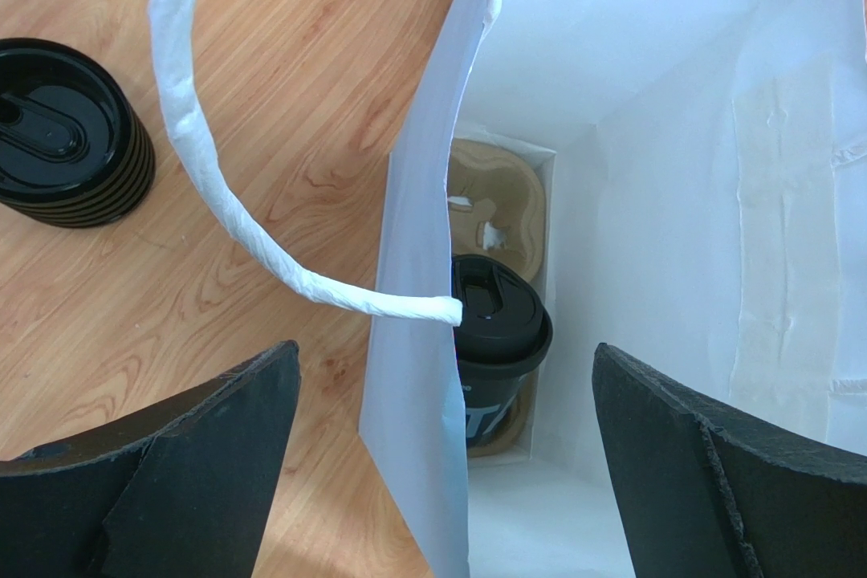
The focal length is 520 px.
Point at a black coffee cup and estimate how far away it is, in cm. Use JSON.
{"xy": [35, 131], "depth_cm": 28.4}
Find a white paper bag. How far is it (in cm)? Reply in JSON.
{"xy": [688, 111], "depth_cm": 23.9}
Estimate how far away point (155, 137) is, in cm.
35.6
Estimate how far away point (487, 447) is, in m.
0.347
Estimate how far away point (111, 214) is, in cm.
32.0
